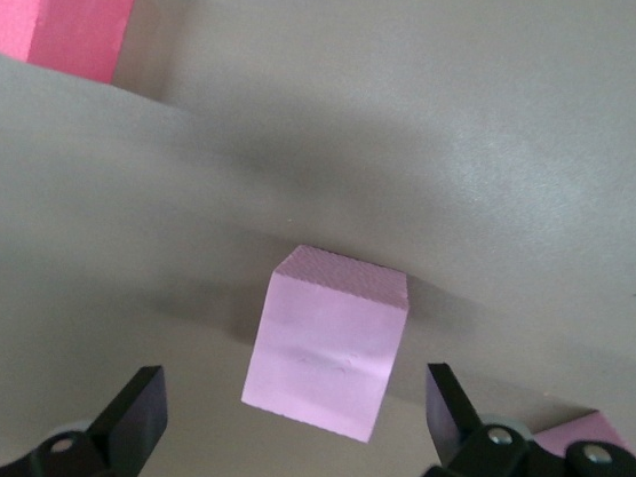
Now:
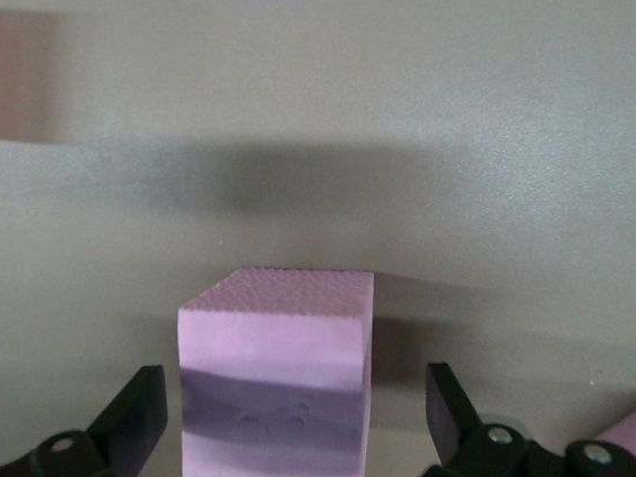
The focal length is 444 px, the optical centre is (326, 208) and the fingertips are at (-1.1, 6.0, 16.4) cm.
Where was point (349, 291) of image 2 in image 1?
[391, 285]
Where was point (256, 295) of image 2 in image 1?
[324, 273]
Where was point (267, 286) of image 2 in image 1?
[329, 266]
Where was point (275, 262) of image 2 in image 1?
[328, 246]
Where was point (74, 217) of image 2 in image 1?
[172, 169]
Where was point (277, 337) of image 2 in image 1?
[342, 309]
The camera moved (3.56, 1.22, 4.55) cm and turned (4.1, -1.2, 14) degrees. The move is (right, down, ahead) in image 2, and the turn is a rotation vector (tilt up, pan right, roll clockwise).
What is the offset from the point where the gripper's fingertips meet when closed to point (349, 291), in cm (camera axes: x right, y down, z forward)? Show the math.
Same point in image 1: (391, 285)
Lens distortion: small
With the camera's turn undone = (391, 285) rotated by (-4.1, 1.2, -14) degrees = (422, 299)
Parallax in x = 422 - 349 = 73 px
Pixels from centre = 422 - 326 = 96 px
Depth = (focal length · move right - pixels from centre · move ahead) / parallax = (444 · 3.56 - 96 · 4.55) / 73 = (1580.64 - 436.8) / 73 = 1143.84 / 73 = 15.7 cm
Right of the camera = (x - centre x) · depth / focal length = (349 - 326) · 15.7 / 444 = 0.8 cm
Down from the camera = (y - centre y) · depth / focal length = (291 - 208) · 15.7 / 444 = 2.9 cm
From the fingertips = (right, down, depth) - fingertips = (0.8, 2.9, 15.7) - (-1.1, 6.0, 16.4) = (1.9, -3.1, -0.7) cm
Between the fingers? no
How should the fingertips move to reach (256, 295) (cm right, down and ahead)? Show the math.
Same point in image 1: (324, 273)
Lens distortion: small
With the camera's turn undone = (324, 273) rotated by (-4.1, 1.2, -14) degrees = (353, 303)
Parallax in x = 353 - 256 = 97 px
Pixels from centre = 353 - 326 = 27 px
Depth = (focal length · move right - pixels from centre · move ahead) / parallax = (444 · 3.56 - 27 · 4.55) / 97 = (1580.64 - 122.85) / 97 = 1457.79 / 97 = 15.0 cm
Right of the camera = (x - centre x) · depth / focal length = (256 - 326) · 15.0 / 444 = -2.4 cm
Down from the camera = (y - centre y) · depth / focal length = (295 - 208) · 15.0 / 444 = 2.9 cm
From the fingertips = (right, down, depth) - fingertips = (-2.4, 2.9, 15.0) - (-1.1, 6.0, 16.4) = (-1.3, -3.1, -1.4) cm
Between the fingers? no
